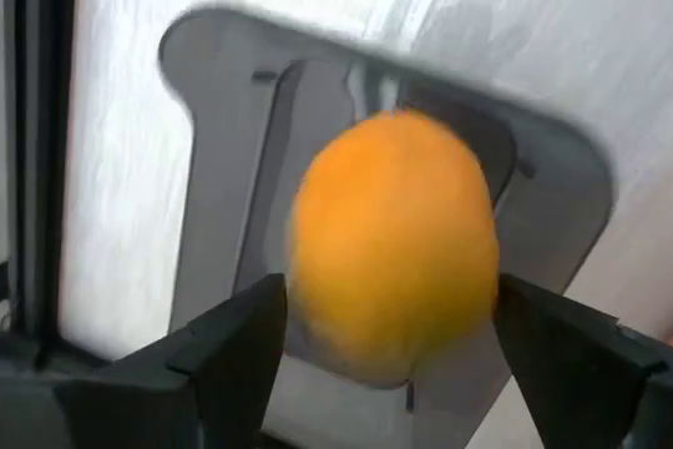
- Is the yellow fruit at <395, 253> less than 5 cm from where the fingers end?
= Yes.
